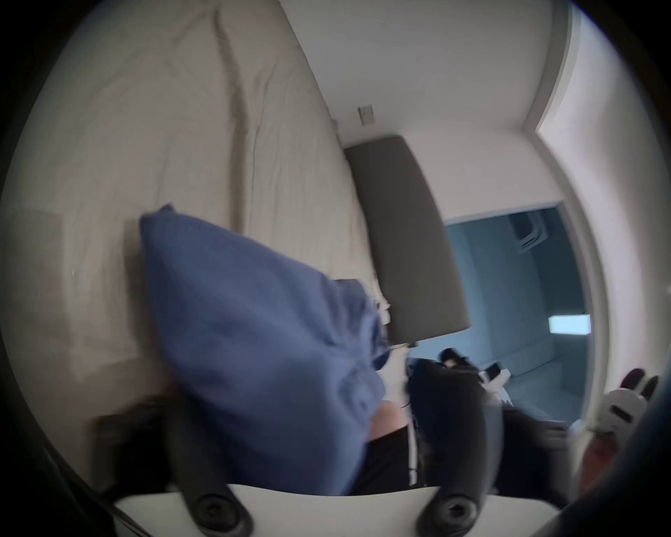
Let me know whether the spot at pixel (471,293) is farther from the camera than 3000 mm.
Yes.

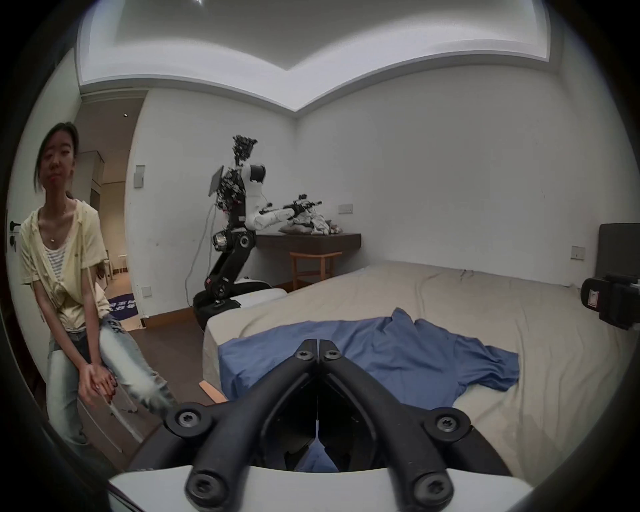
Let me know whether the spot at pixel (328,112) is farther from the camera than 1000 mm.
Yes.

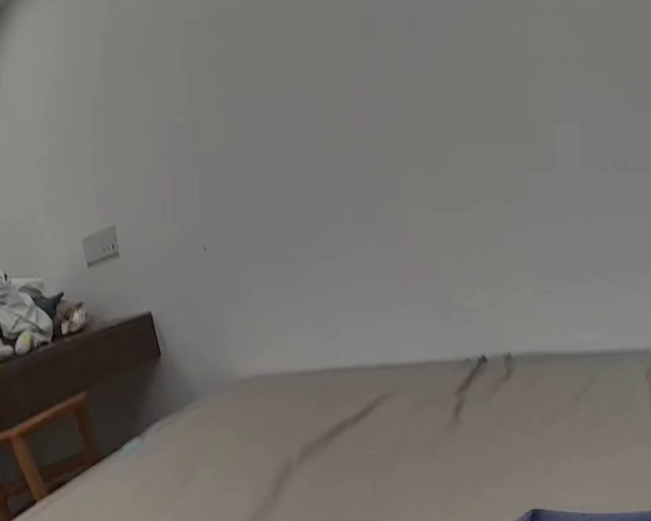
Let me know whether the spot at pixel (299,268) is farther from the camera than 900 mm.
Yes.

